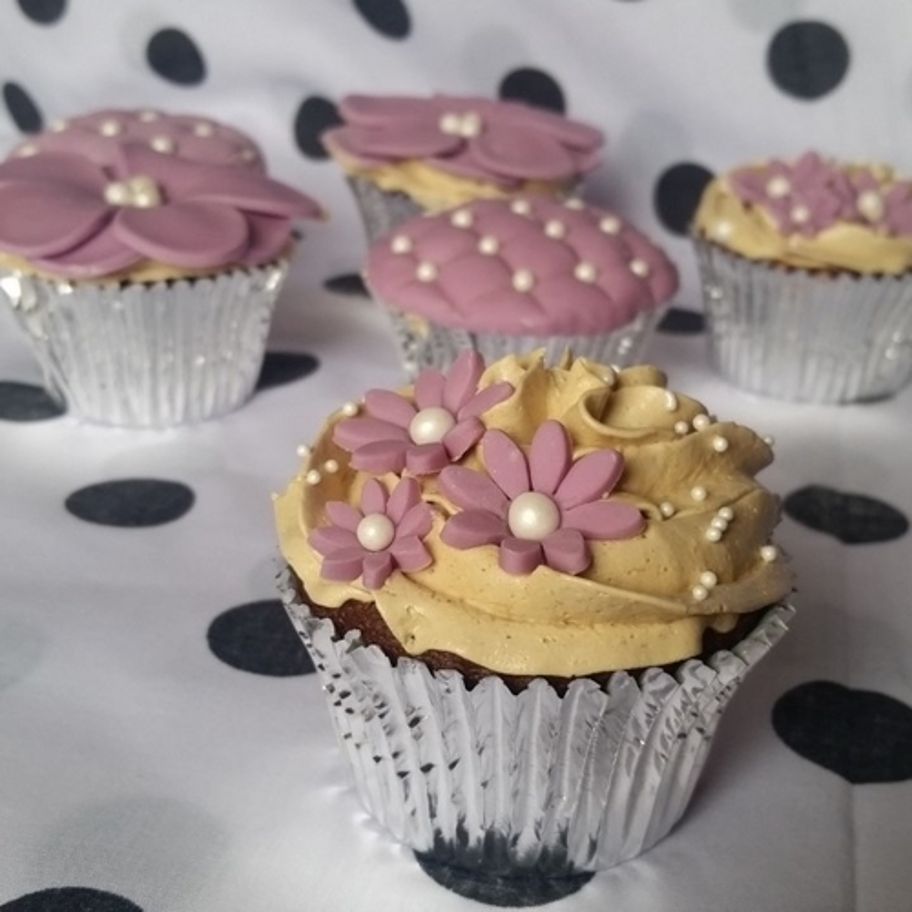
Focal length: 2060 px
Can you estimate how wide the cupcake at (531, 602) actually is? Roughly is fine. -> 3 inches
Give an estimate of the overall length of the pink fondant flower at (466, 135). Roughly is fine. -> 3 inches
How long is the buttercream swirl at (622, 575) in reality? Roughly is fine. -> 3 inches
Before I go further, how long is the fondant flower cluster at (486, 500)? Roughly is fine. -> 2 inches
Depth estimate for the pleated foil wrapper at (524, 750), please. Roughly is fine. -> 12 inches
How far is the buttercream swirl at (622, 575) from me, looking through this camera? Roughly is fine. -> 12 inches
